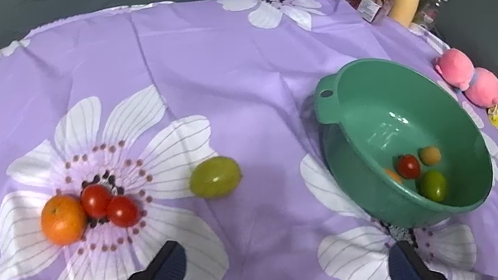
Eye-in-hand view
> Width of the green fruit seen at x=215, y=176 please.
I'd say 4.5 centimetres.
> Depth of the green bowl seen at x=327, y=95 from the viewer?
It's roughly 25.6 centimetres from the lens.
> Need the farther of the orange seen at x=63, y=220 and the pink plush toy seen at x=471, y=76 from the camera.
Looks like the pink plush toy.
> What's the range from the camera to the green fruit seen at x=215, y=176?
About 22.8 centimetres from the camera.
